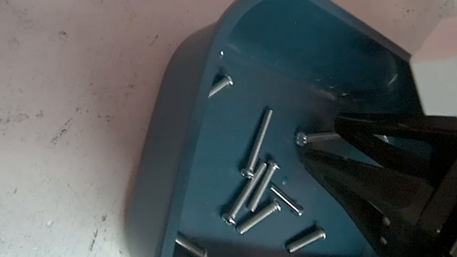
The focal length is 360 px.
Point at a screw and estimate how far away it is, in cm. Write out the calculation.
Location: (271, 209)
Opposite edges: (237, 231), (278, 203)
Apparent size = sqrt((278 - 237)**2 + (231 - 203)**2) = 50 px
Physical size ~ 3.3 cm
Distance = focal length * physical size / apparent size = 360 * 3.3 / 50 = 23.8 cm
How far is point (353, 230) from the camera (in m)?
0.28
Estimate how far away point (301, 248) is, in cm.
25.7
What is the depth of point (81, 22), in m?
0.18
